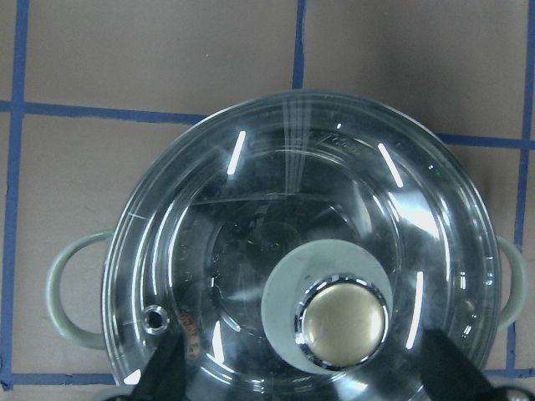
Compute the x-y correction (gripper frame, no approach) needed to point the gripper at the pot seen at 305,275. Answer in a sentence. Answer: Aligning the claw with the pot seen at 305,275 in gripper coordinates takes 0.4 centimeters to the right and 2.0 centimeters up.
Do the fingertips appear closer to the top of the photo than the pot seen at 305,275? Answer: No.
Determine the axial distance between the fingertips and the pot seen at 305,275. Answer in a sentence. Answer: The forward distance from the fingertips along the gripper's pointing direction to the pot seen at 305,275 is 2.4 centimeters.
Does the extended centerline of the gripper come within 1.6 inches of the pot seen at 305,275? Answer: yes
